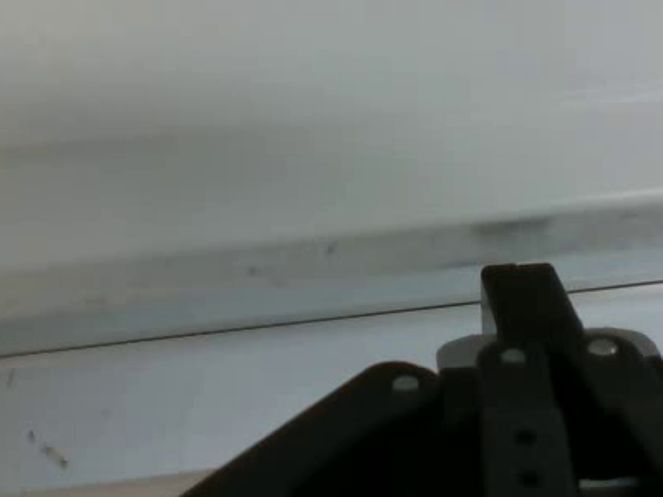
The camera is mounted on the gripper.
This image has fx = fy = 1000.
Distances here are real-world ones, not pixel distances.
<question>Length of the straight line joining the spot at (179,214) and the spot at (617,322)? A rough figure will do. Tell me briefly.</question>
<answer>They're about 361 mm apart.</answer>
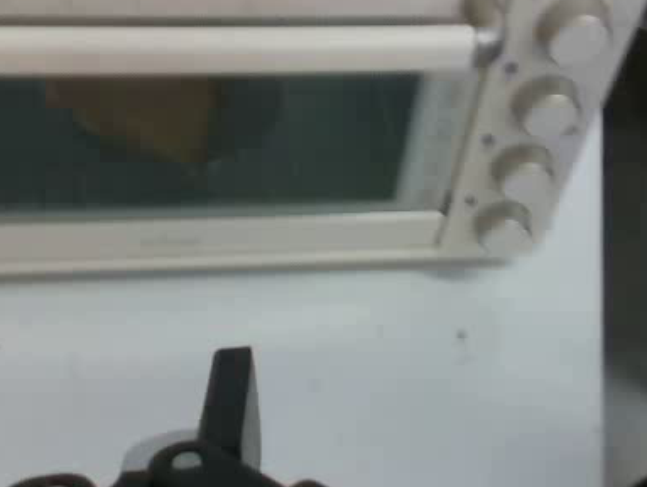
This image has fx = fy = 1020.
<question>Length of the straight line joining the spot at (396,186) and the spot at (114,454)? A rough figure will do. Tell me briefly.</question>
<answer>They're about 270 mm apart.</answer>
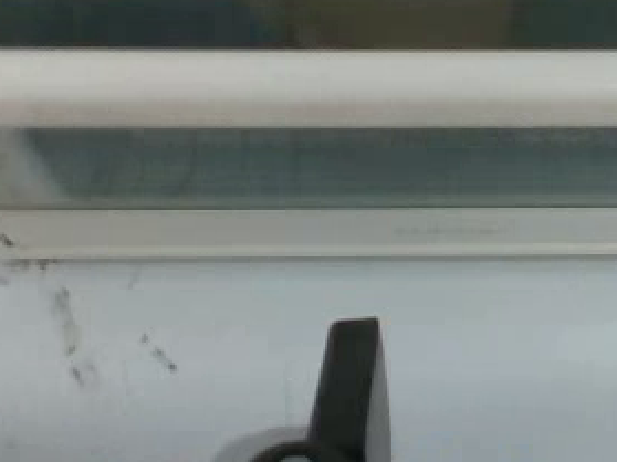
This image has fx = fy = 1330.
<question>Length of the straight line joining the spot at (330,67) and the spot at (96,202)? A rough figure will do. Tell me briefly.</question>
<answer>They're about 257 mm apart.</answer>
